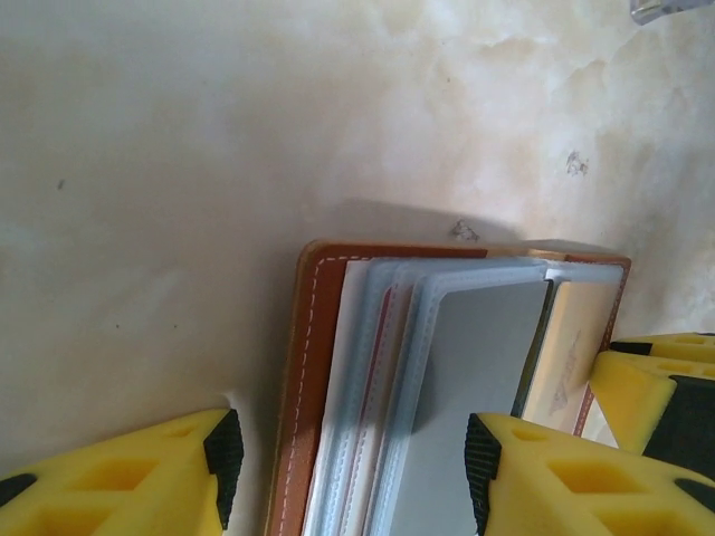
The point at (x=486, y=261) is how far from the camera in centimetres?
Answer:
11.0 centimetres.
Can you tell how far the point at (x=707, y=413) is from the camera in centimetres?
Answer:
13.4 centimetres.
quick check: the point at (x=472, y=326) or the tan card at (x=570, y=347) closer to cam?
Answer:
The point at (x=472, y=326).
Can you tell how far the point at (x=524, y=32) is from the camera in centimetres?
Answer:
11.2 centimetres.
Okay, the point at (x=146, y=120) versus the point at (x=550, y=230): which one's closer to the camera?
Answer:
The point at (x=146, y=120).
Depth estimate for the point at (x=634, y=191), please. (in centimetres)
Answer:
17.0 centimetres.
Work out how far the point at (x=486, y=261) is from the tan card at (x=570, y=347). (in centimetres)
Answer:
6.6 centimetres.
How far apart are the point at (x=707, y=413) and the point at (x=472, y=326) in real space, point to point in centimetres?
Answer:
9.3 centimetres.
